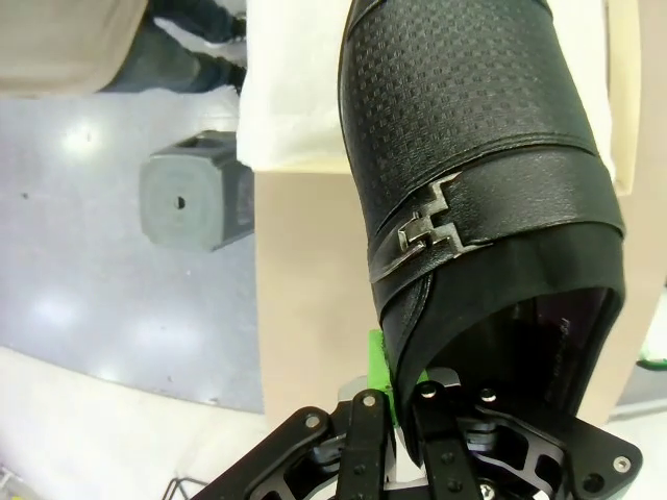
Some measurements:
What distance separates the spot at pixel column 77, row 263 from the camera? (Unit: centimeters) 152.5
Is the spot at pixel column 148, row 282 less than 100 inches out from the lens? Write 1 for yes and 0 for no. 1
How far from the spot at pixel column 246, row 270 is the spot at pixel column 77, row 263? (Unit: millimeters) 889
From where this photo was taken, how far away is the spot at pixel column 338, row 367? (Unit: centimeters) 49.8
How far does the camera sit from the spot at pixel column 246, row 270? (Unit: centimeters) 145.5
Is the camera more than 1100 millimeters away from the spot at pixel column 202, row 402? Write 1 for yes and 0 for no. 1
